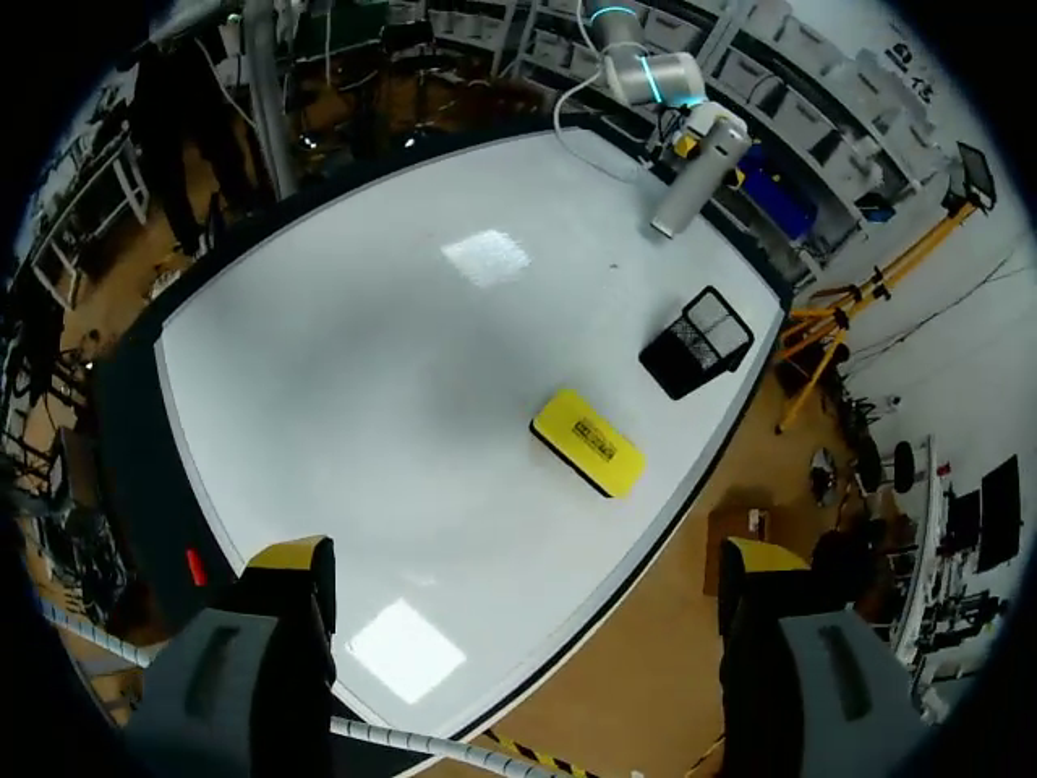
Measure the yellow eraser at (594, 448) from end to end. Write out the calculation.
True size ≈ 11.1 cm
Opposite edges: (545, 405), (634, 483)
Size in pixels = √((634 − 545)² + (483 − 405)²) = 118 px
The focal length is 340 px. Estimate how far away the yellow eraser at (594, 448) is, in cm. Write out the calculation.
Distance = focal length × true size / size in pixels = 340 × 11.1 / 118 = 32.0 cm
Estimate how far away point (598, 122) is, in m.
0.61
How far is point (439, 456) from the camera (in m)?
0.29
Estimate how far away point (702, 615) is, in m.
1.02
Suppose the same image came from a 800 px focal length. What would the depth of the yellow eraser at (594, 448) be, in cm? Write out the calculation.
Distance = focal length × true size / size in pixels = 800 × 11.1 / 118 = 75.3 cm
